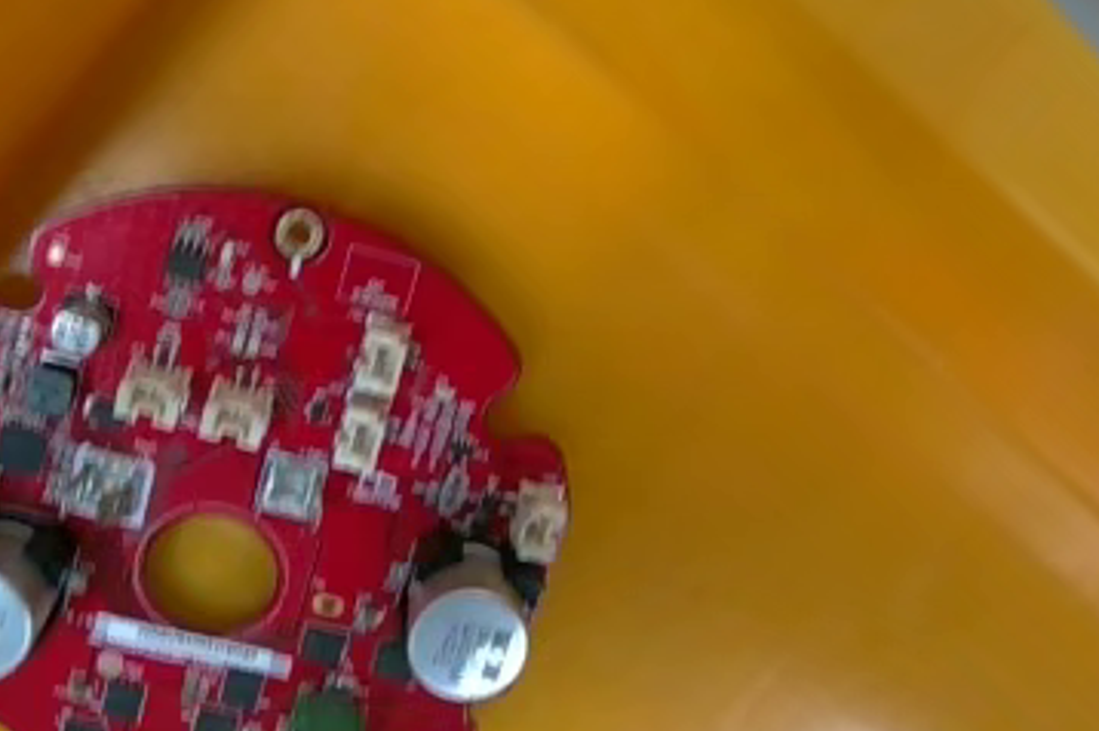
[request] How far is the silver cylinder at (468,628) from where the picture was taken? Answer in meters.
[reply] 0.15 m
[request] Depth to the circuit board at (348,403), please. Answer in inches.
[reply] 6 in
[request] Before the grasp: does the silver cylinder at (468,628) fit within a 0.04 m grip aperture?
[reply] yes
